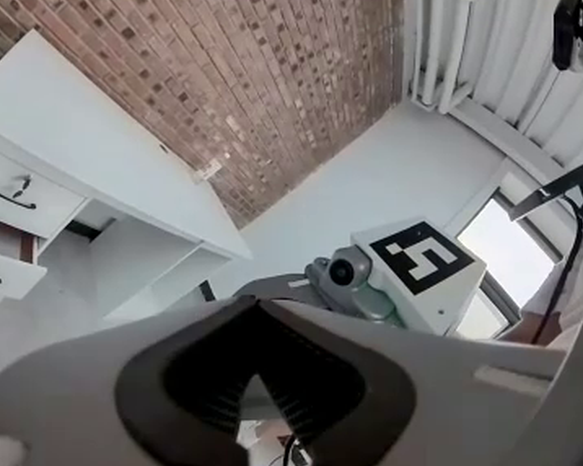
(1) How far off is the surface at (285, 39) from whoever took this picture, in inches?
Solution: 39.1
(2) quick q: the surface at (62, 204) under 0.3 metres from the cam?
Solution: No.
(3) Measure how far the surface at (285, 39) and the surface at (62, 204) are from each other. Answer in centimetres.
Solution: 119.9
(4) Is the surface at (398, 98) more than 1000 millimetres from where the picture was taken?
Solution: Yes.
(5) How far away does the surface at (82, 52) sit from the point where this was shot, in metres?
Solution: 0.541
